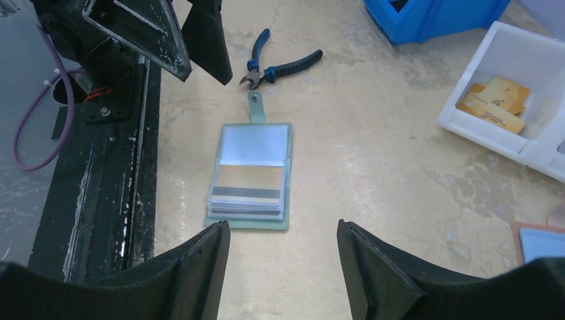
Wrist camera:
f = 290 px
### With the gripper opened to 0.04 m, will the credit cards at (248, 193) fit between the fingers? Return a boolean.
false

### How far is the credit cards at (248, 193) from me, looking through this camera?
0.364 m

